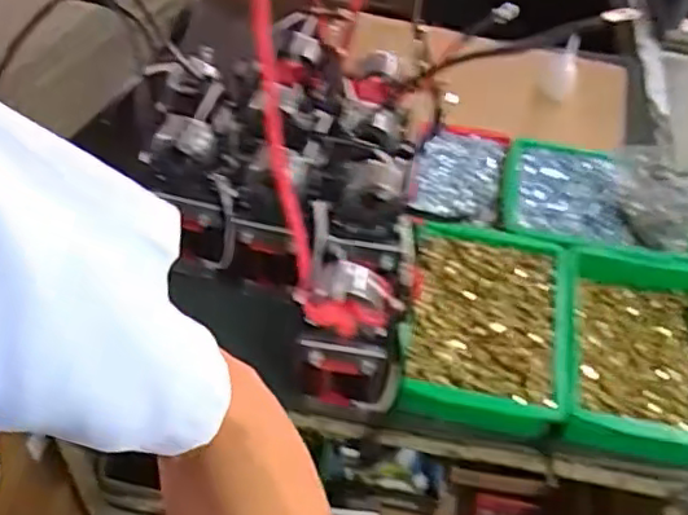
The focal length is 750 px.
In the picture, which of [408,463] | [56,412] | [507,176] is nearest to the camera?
[56,412]

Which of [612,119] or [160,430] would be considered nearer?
[160,430]

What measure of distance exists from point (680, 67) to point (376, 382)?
1007mm

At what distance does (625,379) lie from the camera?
86.4cm

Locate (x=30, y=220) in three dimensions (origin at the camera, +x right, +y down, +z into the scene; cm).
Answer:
(-11.5, -1.4, 26.9)

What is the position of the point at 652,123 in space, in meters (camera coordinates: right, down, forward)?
(0.517, -0.225, 1.283)

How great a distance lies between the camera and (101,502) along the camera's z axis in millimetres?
1108

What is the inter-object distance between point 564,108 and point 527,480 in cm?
58.9

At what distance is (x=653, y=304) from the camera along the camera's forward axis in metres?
0.938

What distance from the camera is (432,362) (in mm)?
813

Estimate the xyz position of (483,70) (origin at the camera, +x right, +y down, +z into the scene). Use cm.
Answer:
(21.4, -28.8, 116.1)

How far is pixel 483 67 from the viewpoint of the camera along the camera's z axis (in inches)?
45.22

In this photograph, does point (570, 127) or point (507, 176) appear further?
point (570, 127)

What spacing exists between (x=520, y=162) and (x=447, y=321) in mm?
292

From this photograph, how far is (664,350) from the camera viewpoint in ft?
2.944

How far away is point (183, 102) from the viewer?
855mm

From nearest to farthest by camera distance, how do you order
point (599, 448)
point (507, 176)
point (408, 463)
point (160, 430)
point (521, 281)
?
point (160, 430)
point (599, 448)
point (521, 281)
point (507, 176)
point (408, 463)

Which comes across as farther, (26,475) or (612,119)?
(612,119)

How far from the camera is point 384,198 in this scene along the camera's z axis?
788 mm

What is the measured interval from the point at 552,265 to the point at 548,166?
0.579ft

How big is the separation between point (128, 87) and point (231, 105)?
0.412 ft

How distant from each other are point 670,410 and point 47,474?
80.7 centimetres

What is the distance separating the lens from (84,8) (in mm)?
863
